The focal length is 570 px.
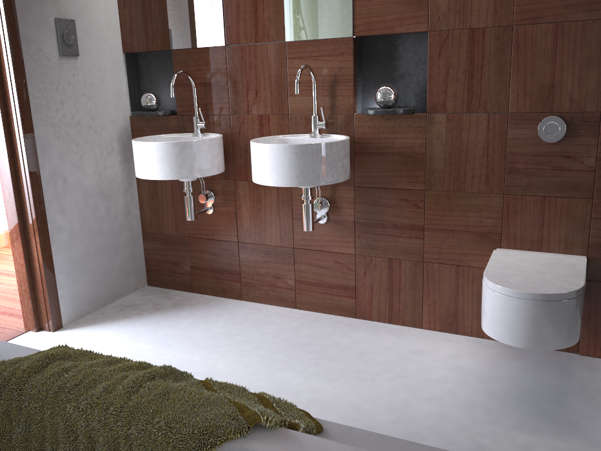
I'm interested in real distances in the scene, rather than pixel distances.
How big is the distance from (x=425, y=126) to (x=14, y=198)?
1809 mm

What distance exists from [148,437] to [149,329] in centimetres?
168

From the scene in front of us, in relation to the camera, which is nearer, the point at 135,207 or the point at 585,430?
the point at 585,430

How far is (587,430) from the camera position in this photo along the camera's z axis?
5.95ft

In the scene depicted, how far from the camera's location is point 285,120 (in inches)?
103

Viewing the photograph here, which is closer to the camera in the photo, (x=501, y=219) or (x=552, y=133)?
(x=552, y=133)

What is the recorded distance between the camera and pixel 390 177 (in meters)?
2.47

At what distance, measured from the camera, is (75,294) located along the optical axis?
2.78 m

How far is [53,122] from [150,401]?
1.88 m

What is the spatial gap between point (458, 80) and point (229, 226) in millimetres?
1307

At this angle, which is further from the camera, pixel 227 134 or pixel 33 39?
pixel 227 134

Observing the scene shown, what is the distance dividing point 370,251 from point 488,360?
68 cm

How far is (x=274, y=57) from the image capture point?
101 inches

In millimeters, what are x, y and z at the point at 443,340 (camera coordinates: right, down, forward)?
(616, 493, 2460)

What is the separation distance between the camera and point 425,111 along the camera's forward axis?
8.05 feet

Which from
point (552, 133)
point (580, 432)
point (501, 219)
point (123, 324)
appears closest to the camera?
point (580, 432)

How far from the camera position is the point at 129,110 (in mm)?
3017

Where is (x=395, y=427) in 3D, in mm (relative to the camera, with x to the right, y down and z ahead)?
(309, 656, 1860)

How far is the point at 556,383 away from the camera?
2.09 metres

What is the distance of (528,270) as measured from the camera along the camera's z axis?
1.99 meters

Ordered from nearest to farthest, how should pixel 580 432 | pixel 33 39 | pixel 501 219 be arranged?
pixel 580 432
pixel 501 219
pixel 33 39

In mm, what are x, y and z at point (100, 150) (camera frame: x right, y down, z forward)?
(-1001, -374, 2853)

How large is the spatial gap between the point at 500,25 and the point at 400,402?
143cm
